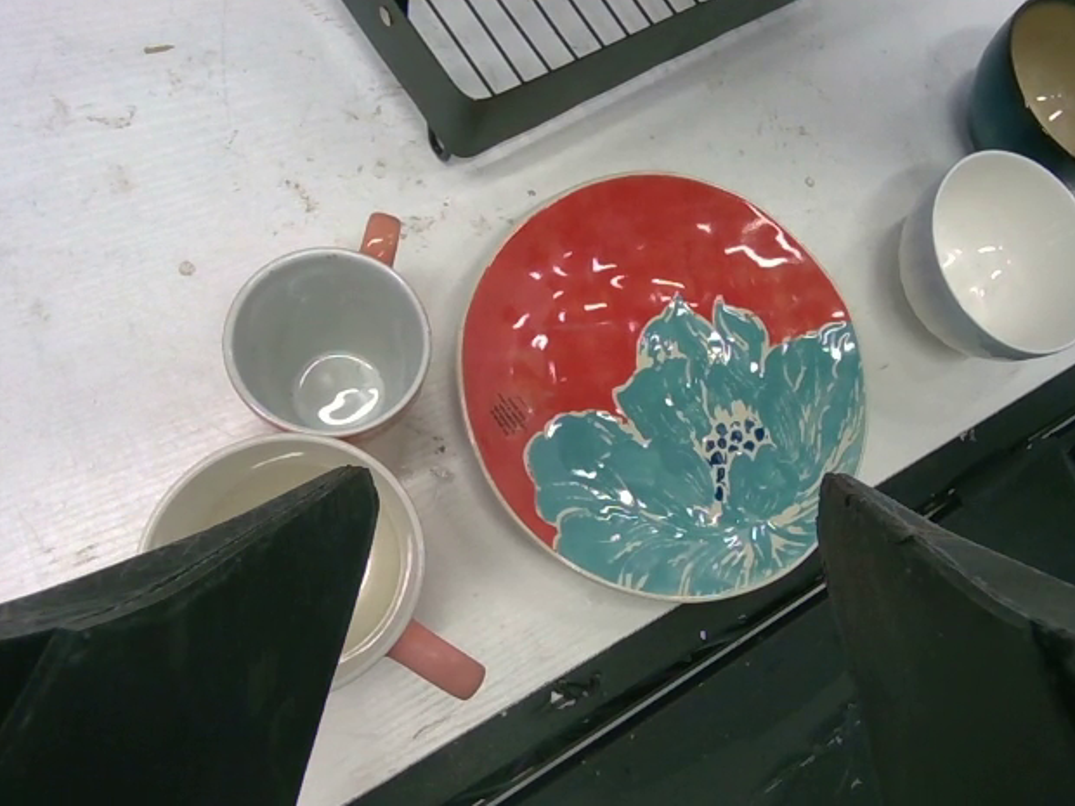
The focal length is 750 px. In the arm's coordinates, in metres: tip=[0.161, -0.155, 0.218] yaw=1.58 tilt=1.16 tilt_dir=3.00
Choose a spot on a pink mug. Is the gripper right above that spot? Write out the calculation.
Pink mug: pixel (259, 467)
Going straight down, the gripper lands at: (461, 542)
Error right in the image ~ -0.077 m
Error up in the image ~ 0.016 m
Image right, in the arm's axes = (cos(yaw), sin(yaw)) = (cos(1.58), sin(1.58)) = (-0.009, 1.000)
Image up, in the arm's axes = (-sin(yaw), cos(yaw)) = (-1.000, -0.009)
Move = error right * image right + error up * image up = -0.077 * (-0.009, 1.000) + 0.016 * (-1.000, -0.009) = (-0.015, -0.077) m
Goal = tip + move = (0.161, -0.155) + (-0.015, -0.077) = (0.146, -0.232) m
Length of the move = sqrt((-0.015)**2 + (-0.077)**2) = 0.078 m
Lined up (within 0.02 m)? 0.078 >= 0.02, so no
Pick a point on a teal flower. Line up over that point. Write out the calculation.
Teal flower: pixel (677, 484)
Going straight down, the gripper lands at: (461, 542)
Error right in the image ~ 0.101 m
Error up in the image ~ 0.031 m
Image right, in the arm's axes = (cos(yaw), sin(yaw)) = (cos(1.58), sin(1.58)) = (-0.009, 1.000)
Image up, in the arm's axes = (-sin(yaw), cos(yaw)) = (-1.000, -0.009)
Move = error right * image right + error up * image up = 0.101 * (-0.009, 1.000) + 0.031 * (-1.000, -0.009) = (-0.032, 0.101) m
Goal = tip + move = (0.161, -0.155) + (-0.032, 0.101) = (0.129, -0.054) m
Length of the move = sqrt((-0.032)**2 + 0.101**2) = 0.106 m
Lined up before moving (within 0.02 m)? 0.106 >= 0.02, so no
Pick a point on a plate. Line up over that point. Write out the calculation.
Plate: pixel (663, 373)
Going straight down, the gripper lands at: (461, 542)
Error right in the image ~ 0.094 m
Error up in the image ~ 0.087 m
Image right, in the arm's axes = (cos(yaw), sin(yaw)) = (cos(1.58), sin(1.58)) = (-0.009, 1.000)
Image up, in the arm's axes = (-sin(yaw), cos(yaw)) = (-1.000, -0.009)
Move = error right * image right + error up * image up = 0.094 * (-0.009, 1.000) + 0.087 * (-1.000, -0.009) = (-0.088, 0.093) m
Goal = tip + move = (0.161, -0.155) + (-0.088, 0.093) = (0.073, -0.062) m
Length of the move = sqrt((-0.088)**2 + 0.093**2) = 0.128 m
Lined up before moving (within 0.02 m)? 0.128 >= 0.02, so no
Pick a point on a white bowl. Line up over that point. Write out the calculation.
White bowl: pixel (999, 247)
Going straight down, the gripper lands at: (461, 542)
Error right in the image ~ 0.301 m
Error up in the image ~ 0.181 m
Image right, in the arm's axes = (cos(yaw), sin(yaw)) = (cos(1.58), sin(1.58)) = (-0.009, 1.000)
Image up, in the arm's axes = (-sin(yaw), cos(yaw)) = (-1.000, -0.009)
Move = error right * image right + error up * image up = 0.301 * (-0.009, 1.000) + 0.181 * (-1.000, -0.009) = (-0.184, 0.299) m
Goal = tip + move = (0.161, -0.155) + (-0.184, 0.299) = (-0.023, 0.144) m
Length of the move = sqrt((-0.184)**2 + 0.299**2) = 0.351 m
Lined up before moving (within 0.02 m)? 0.351 >= 0.02, so no
